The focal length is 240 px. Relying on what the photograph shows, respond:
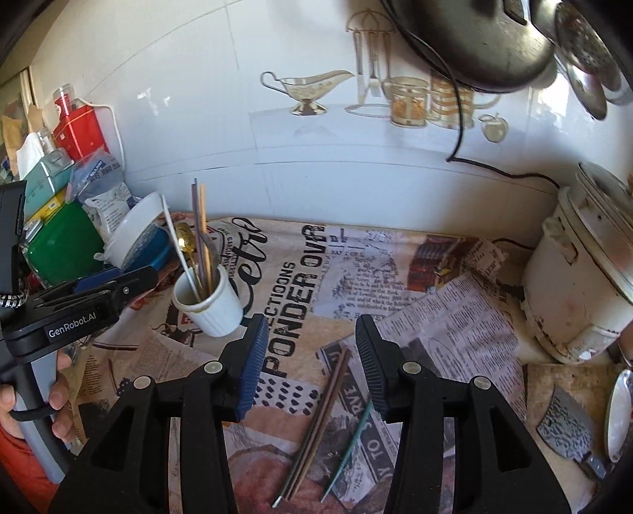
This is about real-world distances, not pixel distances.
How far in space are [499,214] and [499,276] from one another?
0.363ft

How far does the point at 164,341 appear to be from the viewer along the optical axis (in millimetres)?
364

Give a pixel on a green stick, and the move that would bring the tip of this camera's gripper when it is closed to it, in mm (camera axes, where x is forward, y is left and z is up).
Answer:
[348, 451], offset (99, -47, -195)

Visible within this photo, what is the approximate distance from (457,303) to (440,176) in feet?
0.69

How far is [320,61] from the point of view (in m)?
0.25

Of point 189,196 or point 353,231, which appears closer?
point 353,231

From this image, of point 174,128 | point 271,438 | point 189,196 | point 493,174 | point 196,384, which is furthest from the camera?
point 189,196

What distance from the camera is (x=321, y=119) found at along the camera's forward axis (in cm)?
31.6

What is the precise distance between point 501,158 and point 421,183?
0.15 m

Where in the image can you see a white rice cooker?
(582, 276)

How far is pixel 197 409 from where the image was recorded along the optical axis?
0.06 m

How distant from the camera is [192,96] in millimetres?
312

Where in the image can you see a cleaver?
[570, 431]

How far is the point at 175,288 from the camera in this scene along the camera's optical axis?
1.062 feet

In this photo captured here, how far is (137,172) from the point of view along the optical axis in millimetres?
459

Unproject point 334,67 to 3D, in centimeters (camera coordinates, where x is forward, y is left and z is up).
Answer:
(25.2, -3.3, 26.2)

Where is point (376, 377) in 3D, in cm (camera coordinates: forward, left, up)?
(7.8, -2.4, -4.1)

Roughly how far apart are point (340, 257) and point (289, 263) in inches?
3.81

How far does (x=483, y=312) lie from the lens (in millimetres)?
329

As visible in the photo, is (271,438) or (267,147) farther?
(267,147)
